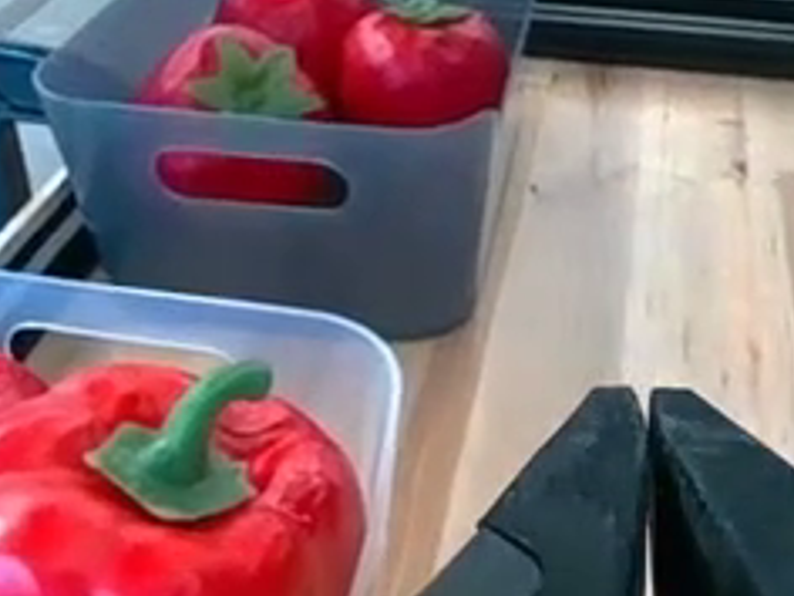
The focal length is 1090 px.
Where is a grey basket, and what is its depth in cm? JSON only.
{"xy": [378, 260], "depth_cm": 32.6}
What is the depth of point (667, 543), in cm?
8.7
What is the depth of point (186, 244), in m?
0.33
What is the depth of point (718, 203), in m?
0.43
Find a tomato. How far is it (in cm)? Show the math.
Pixel: (422, 45)
Opposite edges: (344, 62), (509, 62)
Size in pixels = 509 - 344 = 165 px
Actual size ~ 6.0 cm
Distance from the camera = focal length * actual size / size in pixels = 1090 * 6.0 / 165 = 39.6 cm
